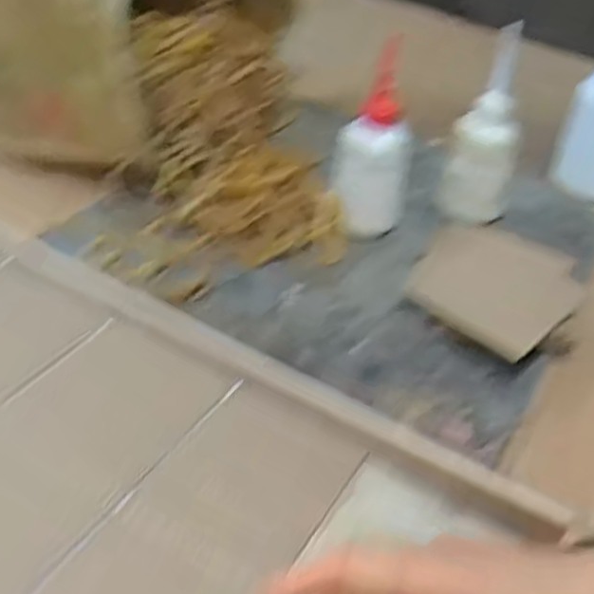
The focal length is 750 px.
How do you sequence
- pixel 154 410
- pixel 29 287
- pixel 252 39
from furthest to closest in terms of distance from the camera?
pixel 252 39 > pixel 29 287 > pixel 154 410

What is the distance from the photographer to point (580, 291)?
1.910 ft

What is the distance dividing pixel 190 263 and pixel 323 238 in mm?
113

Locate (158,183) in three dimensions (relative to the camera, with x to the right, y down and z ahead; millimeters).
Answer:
(-119, -99, 653)

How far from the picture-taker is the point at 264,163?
0.683 meters

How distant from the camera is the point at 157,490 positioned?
452 mm

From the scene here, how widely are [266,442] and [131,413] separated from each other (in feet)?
0.289

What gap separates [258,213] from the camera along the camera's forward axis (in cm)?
62.0

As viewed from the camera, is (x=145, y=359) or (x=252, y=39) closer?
(x=145, y=359)

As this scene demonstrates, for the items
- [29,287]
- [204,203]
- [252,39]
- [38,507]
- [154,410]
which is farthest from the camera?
[252,39]

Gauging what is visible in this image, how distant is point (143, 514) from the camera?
440 mm

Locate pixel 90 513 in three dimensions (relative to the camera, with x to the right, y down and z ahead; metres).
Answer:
(-0.113, 0.118, 0.438)

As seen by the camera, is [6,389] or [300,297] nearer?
[6,389]

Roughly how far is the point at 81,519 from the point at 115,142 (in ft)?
1.080

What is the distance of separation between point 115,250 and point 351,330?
0.201 metres

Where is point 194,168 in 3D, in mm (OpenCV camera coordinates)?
(-89, -113, 658)

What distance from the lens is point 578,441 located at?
54.4 centimetres

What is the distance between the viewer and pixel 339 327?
568 millimetres

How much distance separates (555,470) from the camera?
0.544 metres

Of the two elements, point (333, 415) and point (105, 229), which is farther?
point (105, 229)

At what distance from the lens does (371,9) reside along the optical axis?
117.3 centimetres

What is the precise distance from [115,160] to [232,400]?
0.272 m

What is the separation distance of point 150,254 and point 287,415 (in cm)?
19.9
